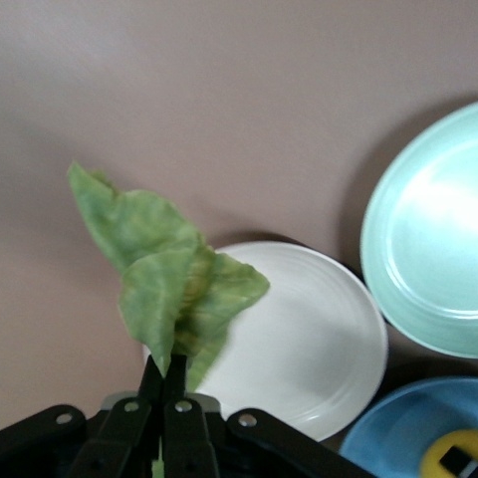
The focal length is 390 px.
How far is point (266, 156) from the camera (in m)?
0.303
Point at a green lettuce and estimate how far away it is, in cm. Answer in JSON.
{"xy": [184, 289], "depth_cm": 14.6}
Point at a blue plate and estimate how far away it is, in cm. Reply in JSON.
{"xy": [434, 223], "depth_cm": 29.5}
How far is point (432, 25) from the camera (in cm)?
26.8
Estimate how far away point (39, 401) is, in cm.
38.7
